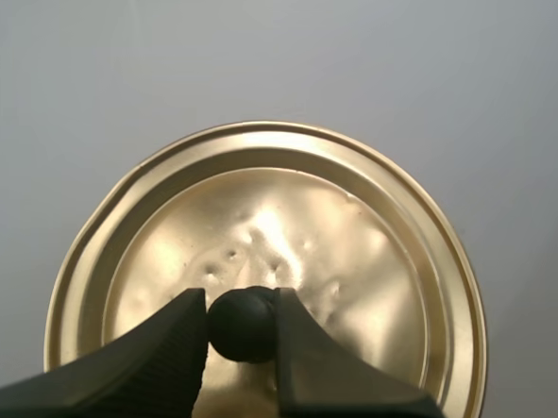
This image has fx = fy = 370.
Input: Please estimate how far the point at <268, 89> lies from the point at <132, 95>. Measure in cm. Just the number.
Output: 11.3
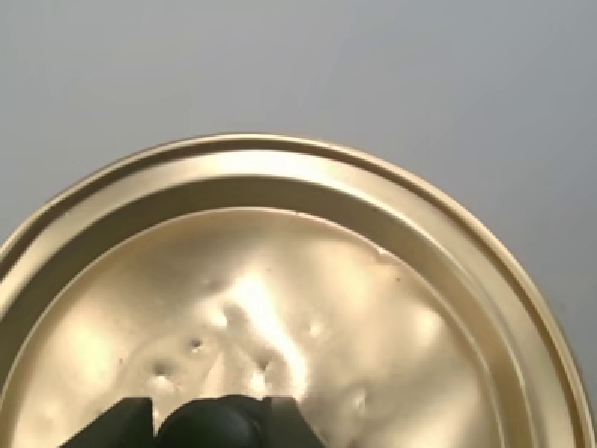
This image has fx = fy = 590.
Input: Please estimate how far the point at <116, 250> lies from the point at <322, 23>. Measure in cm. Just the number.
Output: 20.8
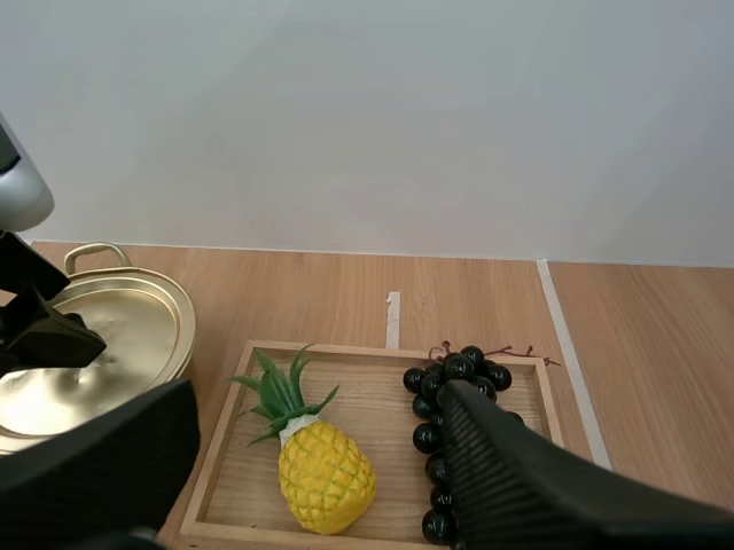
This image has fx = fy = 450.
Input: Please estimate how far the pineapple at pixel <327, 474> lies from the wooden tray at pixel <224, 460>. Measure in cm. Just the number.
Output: 10.8
